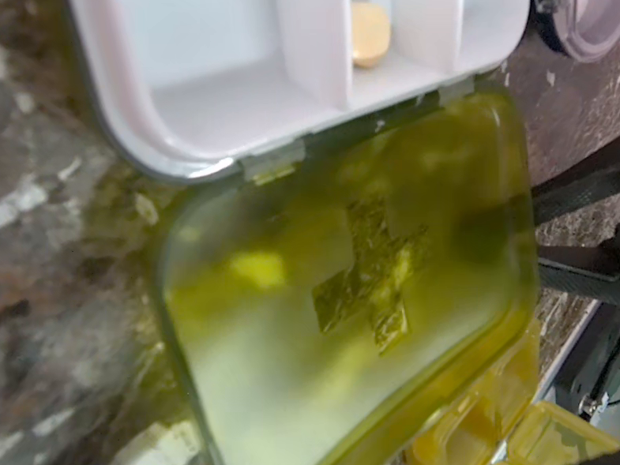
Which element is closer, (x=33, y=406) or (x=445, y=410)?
(x=33, y=406)

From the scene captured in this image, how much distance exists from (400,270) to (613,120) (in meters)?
0.150

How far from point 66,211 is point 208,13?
0.035 m

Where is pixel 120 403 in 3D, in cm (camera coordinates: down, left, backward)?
(2.8, 3.2, -10.6)

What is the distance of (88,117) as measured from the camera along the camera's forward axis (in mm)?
86

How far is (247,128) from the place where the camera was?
0.277 feet

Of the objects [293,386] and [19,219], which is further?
[293,386]

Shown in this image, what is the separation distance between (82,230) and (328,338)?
63 millimetres

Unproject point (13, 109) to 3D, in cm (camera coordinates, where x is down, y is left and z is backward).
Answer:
(-1.6, 3.8, -8.1)

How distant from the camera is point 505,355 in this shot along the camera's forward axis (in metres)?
0.169

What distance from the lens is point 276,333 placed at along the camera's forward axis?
12.3 centimetres

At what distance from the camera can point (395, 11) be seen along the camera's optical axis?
103mm

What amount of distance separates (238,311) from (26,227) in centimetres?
4.0

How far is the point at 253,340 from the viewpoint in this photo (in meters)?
0.119

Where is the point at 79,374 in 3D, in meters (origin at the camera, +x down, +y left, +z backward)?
(0.021, 0.036, -0.100)

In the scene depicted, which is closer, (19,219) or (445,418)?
(19,219)

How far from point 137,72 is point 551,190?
0.119 m

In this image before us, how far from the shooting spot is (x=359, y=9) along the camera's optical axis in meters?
0.096

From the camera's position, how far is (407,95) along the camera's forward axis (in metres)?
0.100

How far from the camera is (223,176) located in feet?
0.331

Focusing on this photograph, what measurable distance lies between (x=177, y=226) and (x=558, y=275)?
0.403ft

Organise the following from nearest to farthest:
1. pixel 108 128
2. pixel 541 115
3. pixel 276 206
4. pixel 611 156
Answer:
pixel 108 128, pixel 276 206, pixel 611 156, pixel 541 115

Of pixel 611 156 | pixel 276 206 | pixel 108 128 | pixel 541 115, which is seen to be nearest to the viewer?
pixel 108 128
